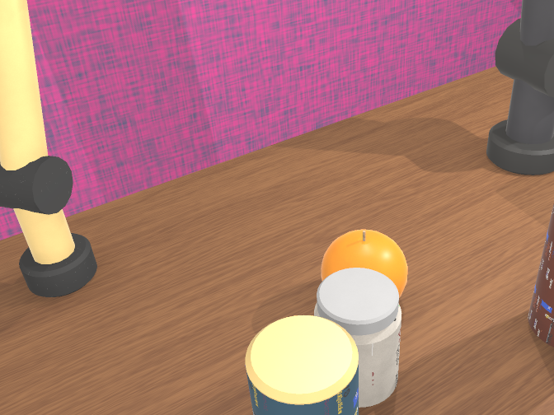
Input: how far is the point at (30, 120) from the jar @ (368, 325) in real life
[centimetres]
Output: Around 35.0 centimetres, point to point.
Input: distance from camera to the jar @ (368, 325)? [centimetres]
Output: 41.8 centimetres, roughly.
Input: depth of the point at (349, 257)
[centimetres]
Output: Depth: 52.0 centimetres.
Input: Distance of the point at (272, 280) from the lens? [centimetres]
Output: Roughly 60.7 centimetres.
